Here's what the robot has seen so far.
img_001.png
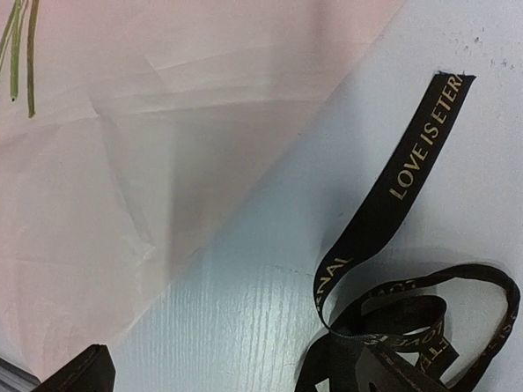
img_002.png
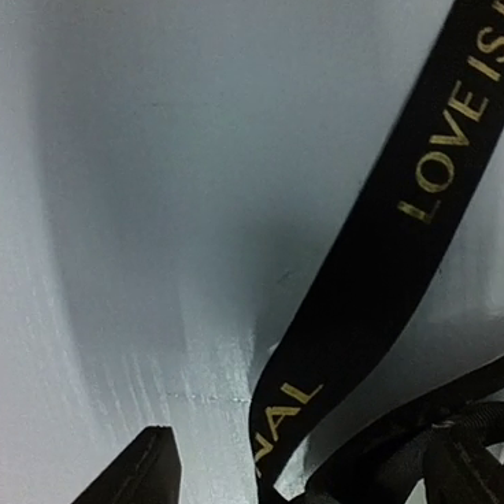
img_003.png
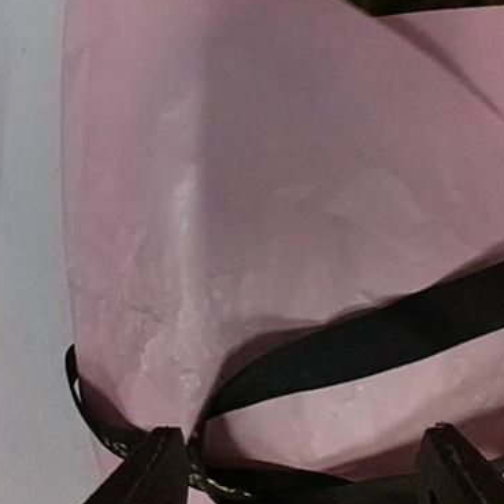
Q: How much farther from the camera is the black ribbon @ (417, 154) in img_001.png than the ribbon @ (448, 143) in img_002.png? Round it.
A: 4 cm
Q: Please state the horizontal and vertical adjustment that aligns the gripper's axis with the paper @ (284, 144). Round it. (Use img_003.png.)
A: 1 cm left / 4 cm up
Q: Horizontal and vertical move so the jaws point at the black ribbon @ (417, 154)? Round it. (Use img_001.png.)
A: 10 cm right / 5 cm up
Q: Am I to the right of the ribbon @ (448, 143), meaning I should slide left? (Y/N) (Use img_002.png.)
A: N
